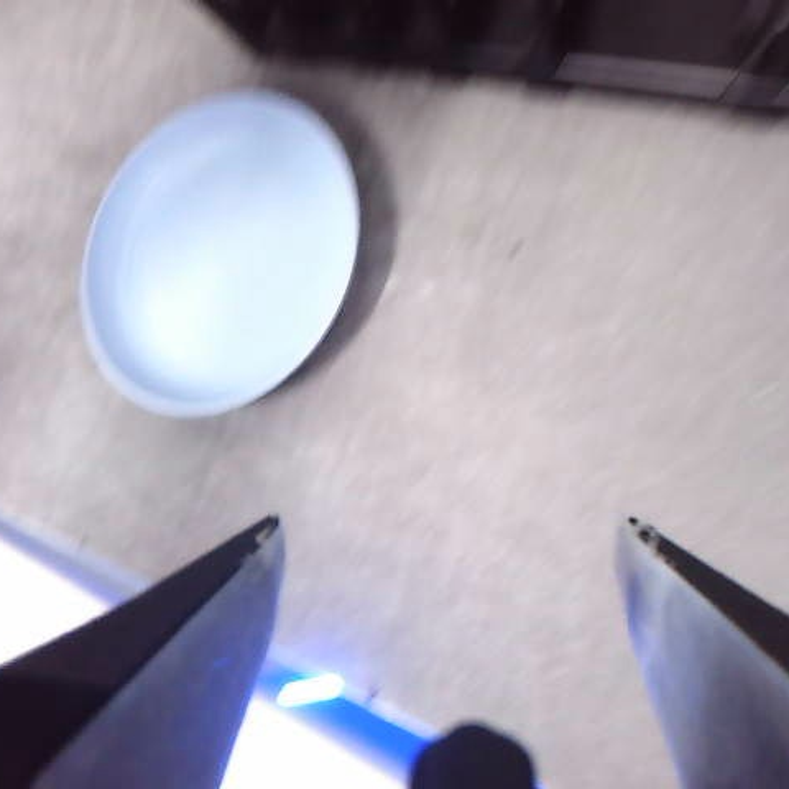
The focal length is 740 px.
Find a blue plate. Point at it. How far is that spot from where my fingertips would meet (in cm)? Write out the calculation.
Where the fingertips would meet: at (469, 569), depth ≈ 12.3 cm
Blue plate: at (222, 247), depth ≈ 46.8 cm
Ahead = object depth − fingertip depth = 46.8 − 12.3 = 34.5 cm
Right of the fingertips ≈ -15.3 cm
Down from the fingertips ≈ -12.1 cm
Straight-line distance = √(ahead² + right² + down²) = √(34.5² + (-15.3)² + (-12.1)²) = 39.6 cm
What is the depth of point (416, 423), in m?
0.402
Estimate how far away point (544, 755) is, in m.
0.350
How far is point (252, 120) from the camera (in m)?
0.460
